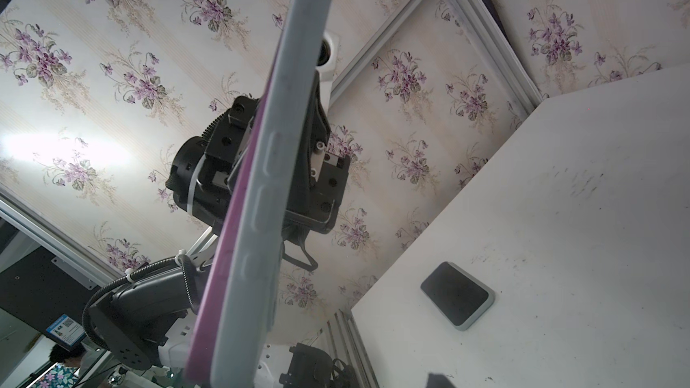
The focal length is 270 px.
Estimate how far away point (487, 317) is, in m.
0.406
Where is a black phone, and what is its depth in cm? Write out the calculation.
Pixel: (457, 293)
Opposite edges: (440, 310), (473, 277)
Apparent span = √((473 − 440)² + (310 − 277)²) = 47 px
Real span ≈ 7.6 cm
Distance from the camera = focal length × real span / apparent span = 270 × 7.6 / 47 = 43.7 cm
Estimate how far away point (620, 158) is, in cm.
41.3
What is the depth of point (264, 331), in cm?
7.5
